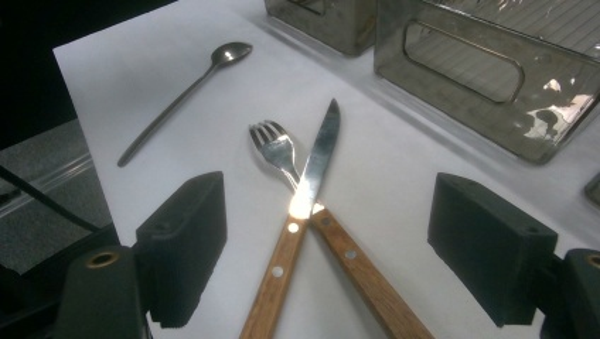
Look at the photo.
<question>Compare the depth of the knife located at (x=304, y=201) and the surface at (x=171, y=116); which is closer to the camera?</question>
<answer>the knife located at (x=304, y=201)</answer>
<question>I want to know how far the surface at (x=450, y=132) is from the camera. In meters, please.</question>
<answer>0.223 m</answer>
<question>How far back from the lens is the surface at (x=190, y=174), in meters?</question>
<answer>0.233 m</answer>
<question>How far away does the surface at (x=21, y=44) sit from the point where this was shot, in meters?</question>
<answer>0.960 m</answer>
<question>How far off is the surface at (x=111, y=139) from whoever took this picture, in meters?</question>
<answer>0.270 m</answer>
